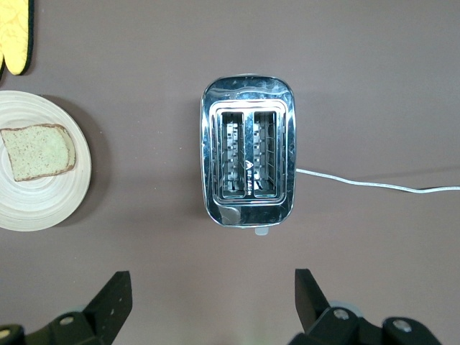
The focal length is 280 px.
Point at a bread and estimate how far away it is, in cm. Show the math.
Position in the image: (37, 152)
Opposite edges: (34, 125), (44, 176)
Span in the image = √((44 − 34)² + (176 − 125)²) = 52 px
Actual span ≈ 11.1 cm
Depth = focal length × actual span ÷ span in the image = 280 × 11.1 ÷ 52 = 59.8 cm
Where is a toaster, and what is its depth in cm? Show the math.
Position in the image: (249, 149)
Opposite edges: (246, 74), (250, 227)
Span in the image = √((250 − 246)² + (227 − 74)²) = 153 px
Actual span ≈ 24.6 cm
Depth = focal length × actual span ÷ span in the image = 280 × 24.6 ÷ 153 = 45.0 cm
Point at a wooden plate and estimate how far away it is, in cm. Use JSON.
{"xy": [44, 201], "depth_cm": 62.6}
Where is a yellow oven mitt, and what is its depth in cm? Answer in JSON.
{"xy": [15, 31], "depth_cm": 57.0}
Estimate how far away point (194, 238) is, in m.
0.659
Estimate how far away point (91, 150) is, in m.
0.630
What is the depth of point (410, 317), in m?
0.692
